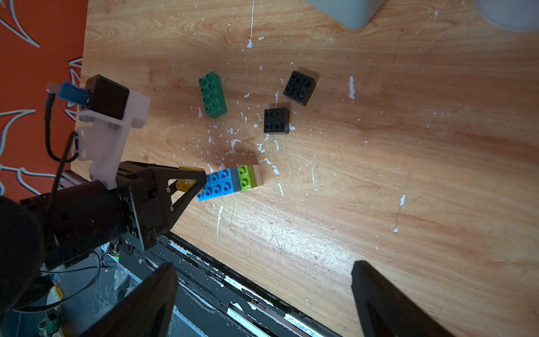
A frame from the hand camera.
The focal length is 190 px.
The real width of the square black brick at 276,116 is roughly 3.5cm.
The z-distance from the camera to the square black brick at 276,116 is 26.2cm.
